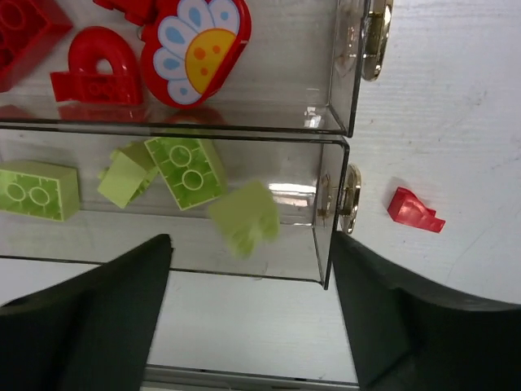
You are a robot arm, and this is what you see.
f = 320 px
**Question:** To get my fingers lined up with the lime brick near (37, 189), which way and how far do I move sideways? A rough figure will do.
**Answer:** 14 centimeters left

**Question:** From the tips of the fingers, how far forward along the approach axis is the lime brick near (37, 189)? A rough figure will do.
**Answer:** 6 centimeters

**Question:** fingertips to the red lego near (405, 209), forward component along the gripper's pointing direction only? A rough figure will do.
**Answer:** 4 centimeters

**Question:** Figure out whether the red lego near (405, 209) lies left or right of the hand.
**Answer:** right

